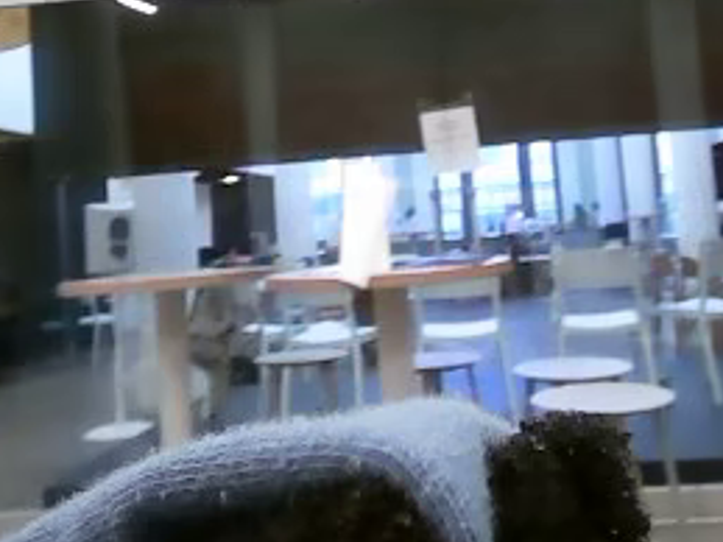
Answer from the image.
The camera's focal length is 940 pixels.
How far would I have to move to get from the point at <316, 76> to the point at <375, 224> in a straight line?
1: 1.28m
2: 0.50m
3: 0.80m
1

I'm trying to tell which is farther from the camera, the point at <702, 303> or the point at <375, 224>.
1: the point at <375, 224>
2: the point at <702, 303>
2

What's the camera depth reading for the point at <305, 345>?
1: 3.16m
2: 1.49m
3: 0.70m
1

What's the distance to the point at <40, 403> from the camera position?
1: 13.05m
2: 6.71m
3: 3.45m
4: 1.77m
3

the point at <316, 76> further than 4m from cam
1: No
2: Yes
1

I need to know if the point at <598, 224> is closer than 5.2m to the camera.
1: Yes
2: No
1

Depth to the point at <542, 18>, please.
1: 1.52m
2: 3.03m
2

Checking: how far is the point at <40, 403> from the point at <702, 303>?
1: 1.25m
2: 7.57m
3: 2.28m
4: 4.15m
3

